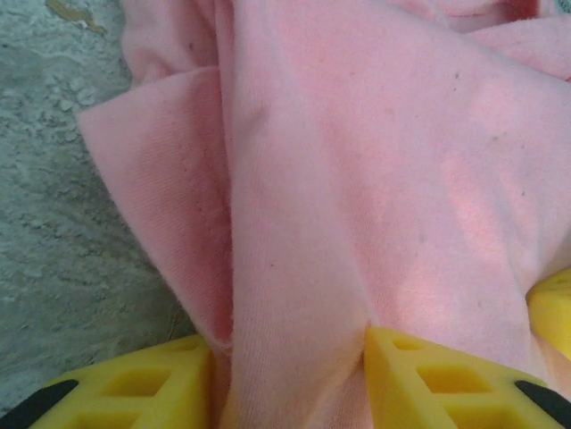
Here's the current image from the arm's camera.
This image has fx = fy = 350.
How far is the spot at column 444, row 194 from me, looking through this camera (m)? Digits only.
0.106
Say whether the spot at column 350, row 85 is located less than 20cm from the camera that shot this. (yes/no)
yes
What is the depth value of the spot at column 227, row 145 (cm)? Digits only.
8.0
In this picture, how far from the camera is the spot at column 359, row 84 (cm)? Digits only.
9.2
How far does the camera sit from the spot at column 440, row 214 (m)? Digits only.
0.105
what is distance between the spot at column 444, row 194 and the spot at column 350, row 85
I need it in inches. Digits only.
1.7
